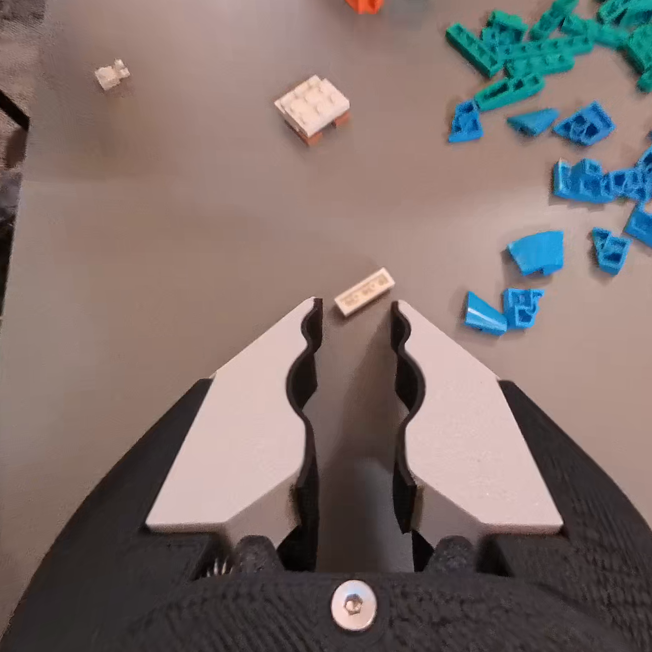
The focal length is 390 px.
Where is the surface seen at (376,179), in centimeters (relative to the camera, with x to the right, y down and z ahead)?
(2.4, -6.5, 17.2)

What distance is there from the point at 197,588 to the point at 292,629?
1.4cm

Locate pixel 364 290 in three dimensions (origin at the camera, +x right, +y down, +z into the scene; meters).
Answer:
(0.017, -0.014, 0.154)

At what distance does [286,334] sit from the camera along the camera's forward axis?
116 mm

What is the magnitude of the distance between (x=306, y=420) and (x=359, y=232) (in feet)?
0.339

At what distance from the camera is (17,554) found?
0.139 m

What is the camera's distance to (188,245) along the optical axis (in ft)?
0.554

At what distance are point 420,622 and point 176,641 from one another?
0.098ft

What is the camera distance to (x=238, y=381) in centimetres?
9.7

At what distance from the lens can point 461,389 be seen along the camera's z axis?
89 millimetres

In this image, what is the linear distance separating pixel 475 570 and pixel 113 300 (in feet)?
0.523

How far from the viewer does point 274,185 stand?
174 mm

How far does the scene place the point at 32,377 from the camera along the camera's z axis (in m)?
0.157

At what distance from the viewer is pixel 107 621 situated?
54 mm

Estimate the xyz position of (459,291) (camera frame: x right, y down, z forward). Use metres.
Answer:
(0.056, -0.014, 0.155)

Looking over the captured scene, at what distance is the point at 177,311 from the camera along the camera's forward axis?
0.528ft
